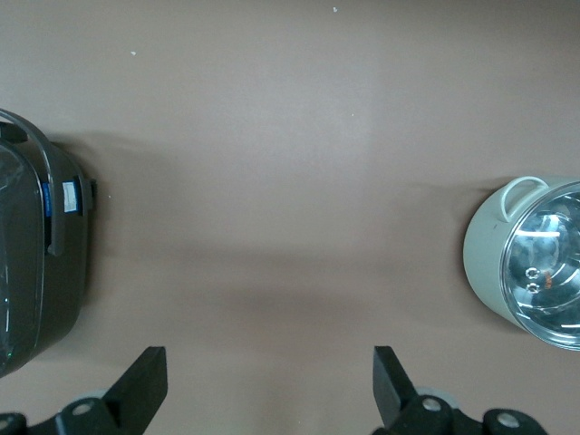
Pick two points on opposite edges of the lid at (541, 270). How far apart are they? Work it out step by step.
Physical span ≈ 19.7 cm
Opposite edges: (541, 198), (541, 338)
Span in the image = 338 − 198 = 140 px
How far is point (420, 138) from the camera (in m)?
0.587
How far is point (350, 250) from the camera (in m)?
0.612
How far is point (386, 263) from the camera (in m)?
0.613
